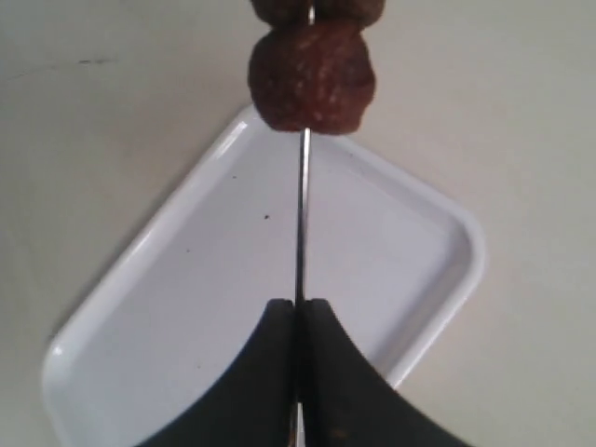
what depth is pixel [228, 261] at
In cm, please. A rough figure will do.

~29cm

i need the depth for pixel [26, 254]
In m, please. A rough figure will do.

~0.38m

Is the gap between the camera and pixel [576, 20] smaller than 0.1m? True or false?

false

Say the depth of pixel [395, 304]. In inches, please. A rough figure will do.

~9in

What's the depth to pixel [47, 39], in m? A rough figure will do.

~0.51m

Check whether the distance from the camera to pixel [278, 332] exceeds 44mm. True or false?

true

